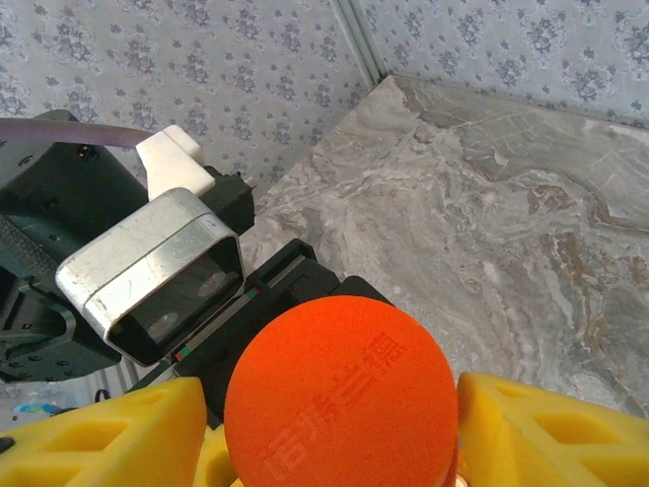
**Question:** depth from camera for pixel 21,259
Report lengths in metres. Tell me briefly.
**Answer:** Pixel 21,259 is at a depth of 0.16 metres.

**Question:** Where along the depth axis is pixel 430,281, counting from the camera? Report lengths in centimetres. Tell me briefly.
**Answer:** The range from the camera to pixel 430,281 is 49 centimetres.

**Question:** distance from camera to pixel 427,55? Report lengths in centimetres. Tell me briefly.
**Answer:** From the viewpoint of this photo, pixel 427,55 is 70 centimetres away.

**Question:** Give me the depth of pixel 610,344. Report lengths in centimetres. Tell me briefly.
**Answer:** Pixel 610,344 is at a depth of 37 centimetres.

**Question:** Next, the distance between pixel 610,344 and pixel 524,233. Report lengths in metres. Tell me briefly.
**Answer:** distance from pixel 610,344 to pixel 524,233 is roughly 0.15 metres

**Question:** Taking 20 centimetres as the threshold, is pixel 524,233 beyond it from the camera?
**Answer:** yes

